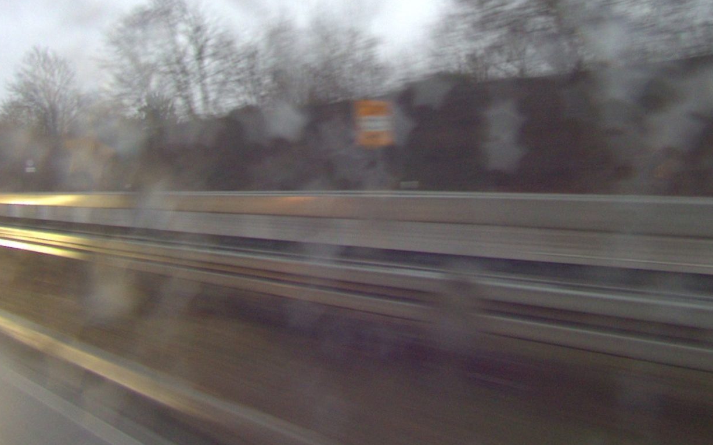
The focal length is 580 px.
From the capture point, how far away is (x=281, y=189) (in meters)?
30.6

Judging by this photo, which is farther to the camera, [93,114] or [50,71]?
[50,71]

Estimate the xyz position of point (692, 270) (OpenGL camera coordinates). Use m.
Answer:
(1.95, -0.27, -3.39)

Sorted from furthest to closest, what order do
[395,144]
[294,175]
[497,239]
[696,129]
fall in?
[294,175] → [395,144] → [696,129] → [497,239]

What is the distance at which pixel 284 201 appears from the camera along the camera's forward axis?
30088mm

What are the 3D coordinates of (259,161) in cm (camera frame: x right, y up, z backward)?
(-617, 380, -3653)

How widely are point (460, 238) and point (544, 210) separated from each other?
54.8 feet

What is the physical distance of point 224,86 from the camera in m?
32.8

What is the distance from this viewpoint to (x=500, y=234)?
11.7 feet

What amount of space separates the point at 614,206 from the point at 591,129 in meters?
2.71

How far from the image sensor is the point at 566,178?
21.4m

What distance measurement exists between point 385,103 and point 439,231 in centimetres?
2306

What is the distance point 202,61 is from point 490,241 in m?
37.3

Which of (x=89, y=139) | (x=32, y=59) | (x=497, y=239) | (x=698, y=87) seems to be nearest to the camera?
(x=497, y=239)

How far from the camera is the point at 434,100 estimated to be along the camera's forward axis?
1112 inches

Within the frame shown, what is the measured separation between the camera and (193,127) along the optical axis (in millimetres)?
39438

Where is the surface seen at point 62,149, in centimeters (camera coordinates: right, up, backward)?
(-2654, 637, -5188)

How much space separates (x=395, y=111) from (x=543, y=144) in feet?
24.2

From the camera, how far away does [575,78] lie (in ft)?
78.1

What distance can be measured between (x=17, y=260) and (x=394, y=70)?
62.2ft

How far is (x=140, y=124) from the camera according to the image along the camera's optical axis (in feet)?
151

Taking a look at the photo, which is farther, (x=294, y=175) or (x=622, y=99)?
(x=294, y=175)

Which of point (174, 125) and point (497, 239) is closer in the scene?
point (497, 239)
